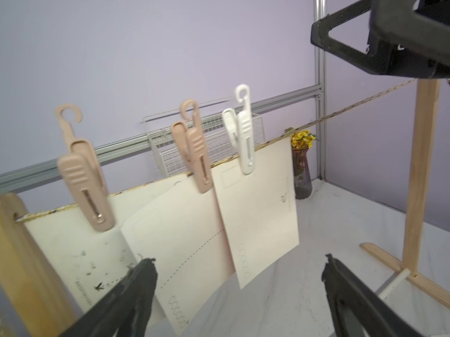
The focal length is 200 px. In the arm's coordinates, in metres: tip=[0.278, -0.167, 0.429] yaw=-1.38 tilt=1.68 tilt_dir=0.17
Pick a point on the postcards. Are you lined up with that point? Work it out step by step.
Postcards: at (255, 212)
Where the gripper would land, going straight down: below the image
Error right in the image ~ 0.007 m
Error up in the image ~ 0.106 m
Image right, in the arm's axes = (cos(yaw), sin(yaw)) = (cos(-1.38), sin(-1.38)) = (0.190, -0.982)
Image up, in the arm's axes = (-sin(yaw), cos(yaw)) = (0.982, 0.190)
Move = error right * image right + error up * image up = 0.007 * (0.190, -0.982) + 0.106 * (0.982, 0.190) = (0.105, 0.013) m
Target = tip + move = (0.278, -0.167) + (0.105, 0.013) = (0.383, -0.154) m
Length of the move = sqrt(0.105**2 + 0.013**2) = 0.106 m
Lined up (within 0.02 m)? 0.106 >= 0.02, so no
